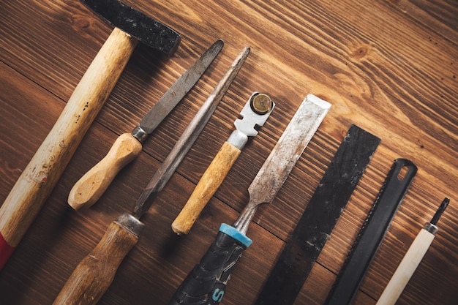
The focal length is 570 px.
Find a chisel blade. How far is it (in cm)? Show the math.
Pixel: (284, 157)
Opposite edges: (237, 229), (320, 99)
Apparent span = √((320 - 237)² + (229 - 99)²) = 154 px
Physical span ≈ 13.1 cm
Distance from the camera = focal length · physical span / apparent span = 570 · 13.1 / 154 = 48.5 cm
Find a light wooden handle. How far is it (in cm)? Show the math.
Pixel: (205, 188)
Opposite edges: (176, 233), (233, 145)
Apparent span = √((233 - 176)² + (233 - 145)²) = 105 px
Physical span ≈ 8.5 cm
Distance from the camera = focal length · physical span / apparent span = 570 · 8.5 / 105 = 46.1 cm
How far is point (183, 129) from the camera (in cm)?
48.9
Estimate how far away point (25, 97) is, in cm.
48.4
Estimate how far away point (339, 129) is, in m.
0.497
